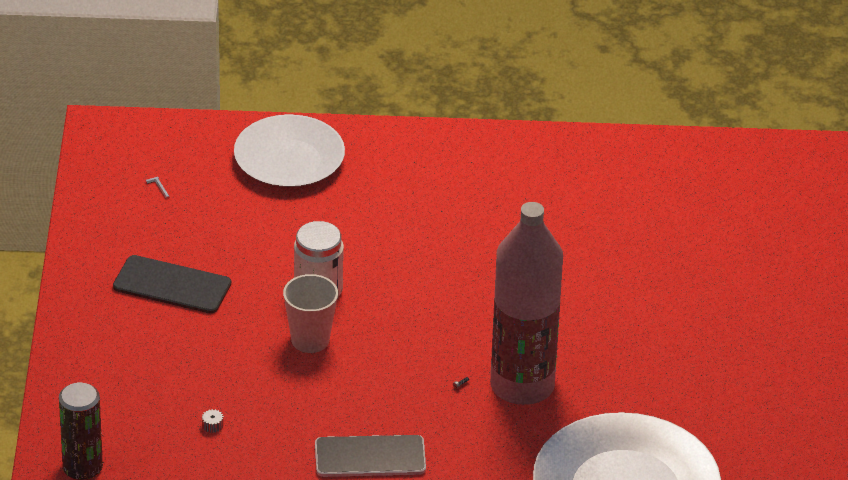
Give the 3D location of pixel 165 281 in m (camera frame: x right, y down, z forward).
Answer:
(-0.359, 0.058, 5.220)

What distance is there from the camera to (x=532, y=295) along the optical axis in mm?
4933

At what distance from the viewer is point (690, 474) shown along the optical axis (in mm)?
4960

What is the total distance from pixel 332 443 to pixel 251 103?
198.1cm

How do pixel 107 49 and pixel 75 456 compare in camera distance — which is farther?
pixel 107 49

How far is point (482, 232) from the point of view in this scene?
5326 millimetres

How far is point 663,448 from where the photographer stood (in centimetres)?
499.5

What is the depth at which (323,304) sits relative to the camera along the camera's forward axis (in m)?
5.137

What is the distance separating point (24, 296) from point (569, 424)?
5.668 ft

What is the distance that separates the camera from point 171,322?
5170 millimetres

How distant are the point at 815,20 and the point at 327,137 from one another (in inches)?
74.92

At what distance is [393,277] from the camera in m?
5.250

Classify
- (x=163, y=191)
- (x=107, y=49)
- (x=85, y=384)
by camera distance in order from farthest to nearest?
(x=107, y=49) → (x=163, y=191) → (x=85, y=384)

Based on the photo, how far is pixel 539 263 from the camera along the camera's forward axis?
4908mm

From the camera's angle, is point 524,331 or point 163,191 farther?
point 163,191

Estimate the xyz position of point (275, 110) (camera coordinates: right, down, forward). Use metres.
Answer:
(-0.272, -0.237, 6.877)

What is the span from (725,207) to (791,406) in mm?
413
